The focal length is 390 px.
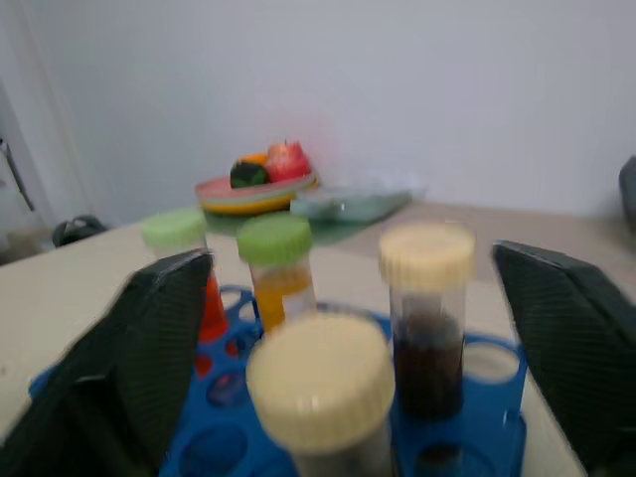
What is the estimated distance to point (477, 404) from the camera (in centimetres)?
14.7

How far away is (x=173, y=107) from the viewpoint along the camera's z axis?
2.820 ft

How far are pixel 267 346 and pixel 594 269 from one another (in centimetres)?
6.8

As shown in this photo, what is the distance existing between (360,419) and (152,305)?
0.046 metres

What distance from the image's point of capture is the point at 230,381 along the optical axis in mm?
190

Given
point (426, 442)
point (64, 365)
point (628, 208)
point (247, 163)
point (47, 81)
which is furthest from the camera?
point (47, 81)

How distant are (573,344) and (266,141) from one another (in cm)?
72.7

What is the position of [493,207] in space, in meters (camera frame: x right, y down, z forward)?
(0.237, -0.043, 0.512)

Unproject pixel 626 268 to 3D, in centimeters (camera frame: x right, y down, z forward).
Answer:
(26.3, 2.4, 32.5)

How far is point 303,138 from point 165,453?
0.666 metres

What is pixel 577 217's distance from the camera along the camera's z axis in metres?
0.439

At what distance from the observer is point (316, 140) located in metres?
0.684

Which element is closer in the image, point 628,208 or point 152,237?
point 152,237

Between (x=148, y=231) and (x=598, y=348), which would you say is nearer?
(x=598, y=348)

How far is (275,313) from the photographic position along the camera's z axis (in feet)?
0.594

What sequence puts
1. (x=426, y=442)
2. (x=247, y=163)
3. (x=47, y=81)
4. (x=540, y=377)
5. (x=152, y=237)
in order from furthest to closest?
1. (x=47, y=81)
2. (x=247, y=163)
3. (x=152, y=237)
4. (x=426, y=442)
5. (x=540, y=377)

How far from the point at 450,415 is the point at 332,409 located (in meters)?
0.085

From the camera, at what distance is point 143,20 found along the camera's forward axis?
2.650 ft

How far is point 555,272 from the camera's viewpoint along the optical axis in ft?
0.244

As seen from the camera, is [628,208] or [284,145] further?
[284,145]

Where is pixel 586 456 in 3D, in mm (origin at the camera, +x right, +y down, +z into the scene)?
(47, 37, 67)

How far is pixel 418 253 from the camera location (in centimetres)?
12.3

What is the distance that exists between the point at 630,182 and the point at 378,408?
1.329 feet
